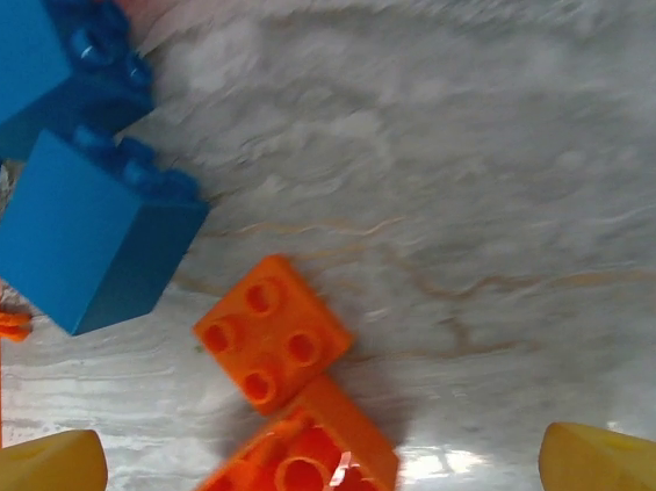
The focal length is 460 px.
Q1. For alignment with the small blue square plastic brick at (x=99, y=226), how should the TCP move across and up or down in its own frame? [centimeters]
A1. 5.1 cm to the left, then 3.9 cm up

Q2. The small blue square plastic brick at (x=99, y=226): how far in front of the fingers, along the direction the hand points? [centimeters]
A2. roughly 2.8 cm

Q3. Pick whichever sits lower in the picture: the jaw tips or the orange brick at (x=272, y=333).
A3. the jaw tips

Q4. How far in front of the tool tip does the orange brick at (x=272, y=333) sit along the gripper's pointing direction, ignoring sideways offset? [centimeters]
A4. roughly 3.1 cm

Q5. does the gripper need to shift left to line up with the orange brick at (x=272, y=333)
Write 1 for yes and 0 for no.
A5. 1

